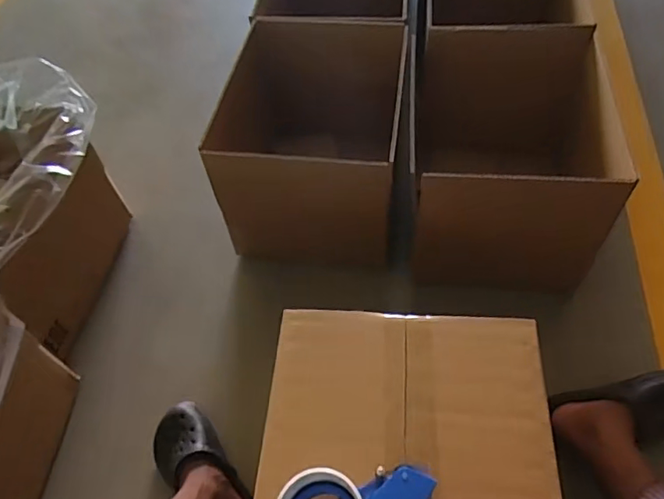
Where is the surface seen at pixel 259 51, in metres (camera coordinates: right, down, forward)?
(-0.142, -0.391, 1.030)

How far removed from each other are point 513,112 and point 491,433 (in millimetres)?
764

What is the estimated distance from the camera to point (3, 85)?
0.875 metres

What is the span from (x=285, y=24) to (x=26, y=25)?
102.2cm

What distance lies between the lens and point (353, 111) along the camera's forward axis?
1169 mm

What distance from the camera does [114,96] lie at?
1.415 metres

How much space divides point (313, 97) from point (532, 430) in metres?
0.804

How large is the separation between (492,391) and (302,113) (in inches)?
29.05

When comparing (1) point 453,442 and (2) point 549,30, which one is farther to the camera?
(2) point 549,30

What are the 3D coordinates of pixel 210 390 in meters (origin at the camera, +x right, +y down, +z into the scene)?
(-0.228, 0.264, 0.978)

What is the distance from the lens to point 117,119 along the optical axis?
4.456 ft

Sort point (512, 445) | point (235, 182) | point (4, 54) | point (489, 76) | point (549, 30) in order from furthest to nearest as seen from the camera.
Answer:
1. point (4, 54)
2. point (489, 76)
3. point (549, 30)
4. point (235, 182)
5. point (512, 445)

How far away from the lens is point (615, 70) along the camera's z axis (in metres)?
1.245

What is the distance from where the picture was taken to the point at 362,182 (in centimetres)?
91.2

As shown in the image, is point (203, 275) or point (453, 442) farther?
point (203, 275)

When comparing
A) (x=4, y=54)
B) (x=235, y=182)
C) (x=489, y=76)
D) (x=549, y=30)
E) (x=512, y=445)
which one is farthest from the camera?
(x=4, y=54)

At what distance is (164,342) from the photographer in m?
1.010

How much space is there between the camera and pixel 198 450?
0.792 meters

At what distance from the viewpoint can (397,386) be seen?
0.623 meters

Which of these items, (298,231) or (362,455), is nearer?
(362,455)

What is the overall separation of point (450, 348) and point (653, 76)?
128.6 centimetres

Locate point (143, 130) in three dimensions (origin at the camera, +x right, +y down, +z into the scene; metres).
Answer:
(-0.479, -0.303, 1.326)

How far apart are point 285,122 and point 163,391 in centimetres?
59.4
